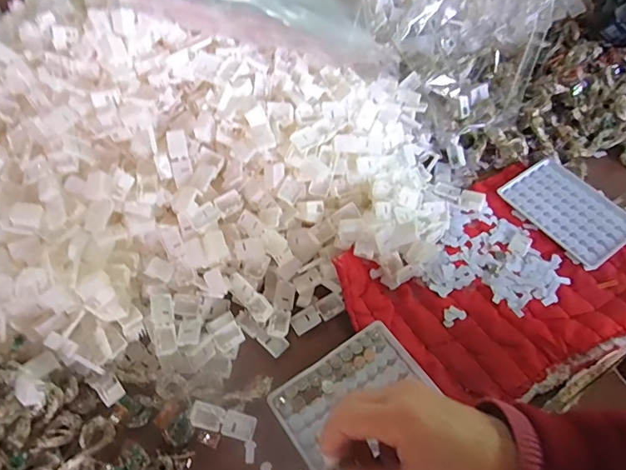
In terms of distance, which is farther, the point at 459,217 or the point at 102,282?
the point at 459,217

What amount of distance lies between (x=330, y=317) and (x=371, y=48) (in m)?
0.393

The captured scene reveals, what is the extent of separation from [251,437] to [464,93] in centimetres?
46.6

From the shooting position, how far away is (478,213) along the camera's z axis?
20.70 inches

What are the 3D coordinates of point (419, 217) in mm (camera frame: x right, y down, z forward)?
(113, -19, 499)

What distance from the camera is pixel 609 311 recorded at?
463 millimetres

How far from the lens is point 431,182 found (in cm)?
54.7

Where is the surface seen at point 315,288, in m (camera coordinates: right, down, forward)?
(0.002, 0.054, 0.464)

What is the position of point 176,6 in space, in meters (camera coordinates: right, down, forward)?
(-0.138, -0.230, 0.469)

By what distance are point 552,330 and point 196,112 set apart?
40.9 centimetres

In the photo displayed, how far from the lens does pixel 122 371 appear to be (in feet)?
1.332

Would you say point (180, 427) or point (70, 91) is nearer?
point (180, 427)

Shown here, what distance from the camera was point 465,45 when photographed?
68.5 cm

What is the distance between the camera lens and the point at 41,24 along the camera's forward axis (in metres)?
0.456

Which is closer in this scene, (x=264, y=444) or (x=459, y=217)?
(x=264, y=444)

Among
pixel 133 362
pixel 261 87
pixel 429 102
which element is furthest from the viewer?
pixel 429 102

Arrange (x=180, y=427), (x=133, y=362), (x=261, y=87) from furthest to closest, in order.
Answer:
(x=261, y=87) → (x=133, y=362) → (x=180, y=427)

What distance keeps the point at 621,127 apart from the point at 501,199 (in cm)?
21.2

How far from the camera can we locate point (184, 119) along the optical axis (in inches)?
18.58

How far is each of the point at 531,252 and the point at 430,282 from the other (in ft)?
0.392

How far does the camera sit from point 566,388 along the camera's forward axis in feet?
1.396

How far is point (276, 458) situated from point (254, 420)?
36 millimetres

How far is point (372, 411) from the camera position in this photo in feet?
0.954
